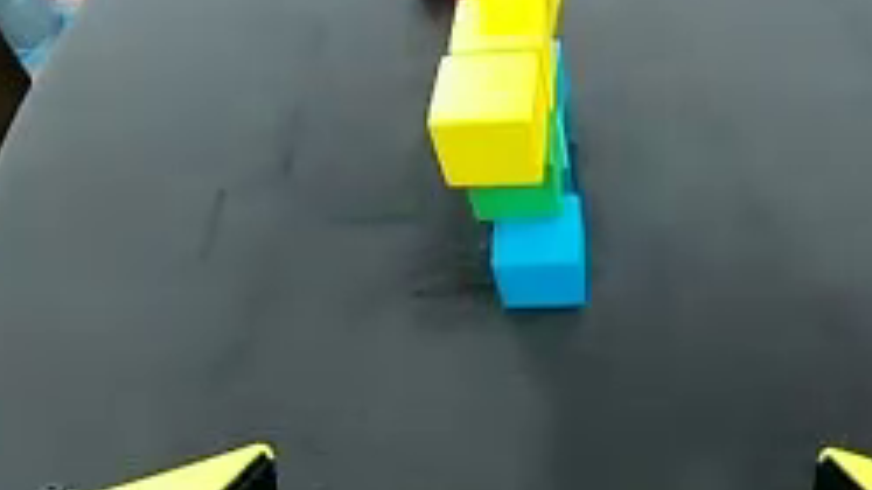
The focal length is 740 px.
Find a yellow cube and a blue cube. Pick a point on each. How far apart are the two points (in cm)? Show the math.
Yellow cube: at (488, 103), depth ≈ 21.1 cm
Blue cube: at (534, 253), depth ≈ 24.8 cm
Difference in the image plane ≈ 4.8 cm
Depth difference = 24.8 − 21.1 = 3.7 cm
Straight-line distance = √(difference in the image plane² + depth difference²) = √(4.8² + 3.7²) = 6.1 cm
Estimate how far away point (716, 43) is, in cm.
35.0
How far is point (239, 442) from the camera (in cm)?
24.5
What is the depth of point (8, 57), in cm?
155.9
